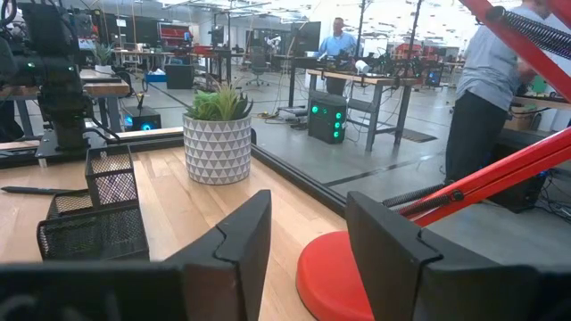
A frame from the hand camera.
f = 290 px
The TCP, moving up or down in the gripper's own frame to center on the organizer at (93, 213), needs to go 11.6 cm down.
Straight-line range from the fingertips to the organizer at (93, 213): 31.8 cm.
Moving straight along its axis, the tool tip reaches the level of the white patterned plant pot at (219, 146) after 40.0 cm.
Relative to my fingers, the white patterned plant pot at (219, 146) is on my left.
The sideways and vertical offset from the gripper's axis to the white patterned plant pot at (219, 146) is 13.0 cm left and 10.4 cm down.
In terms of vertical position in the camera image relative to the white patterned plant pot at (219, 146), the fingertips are further down.
